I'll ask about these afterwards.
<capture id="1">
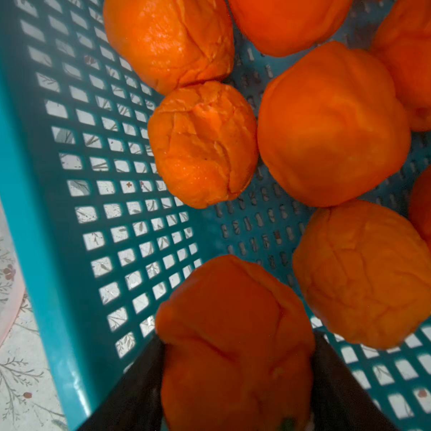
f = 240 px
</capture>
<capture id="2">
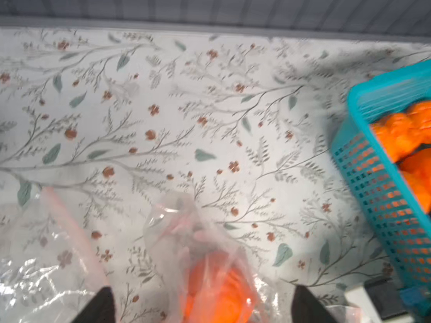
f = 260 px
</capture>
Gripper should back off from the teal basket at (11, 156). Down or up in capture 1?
down
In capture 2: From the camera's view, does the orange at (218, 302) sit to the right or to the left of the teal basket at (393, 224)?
left
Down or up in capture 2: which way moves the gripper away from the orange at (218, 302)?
up
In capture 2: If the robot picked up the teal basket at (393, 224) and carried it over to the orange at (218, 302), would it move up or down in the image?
down
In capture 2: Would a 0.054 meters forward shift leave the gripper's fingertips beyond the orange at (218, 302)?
No.
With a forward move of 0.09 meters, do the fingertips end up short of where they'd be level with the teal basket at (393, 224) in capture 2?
Yes.
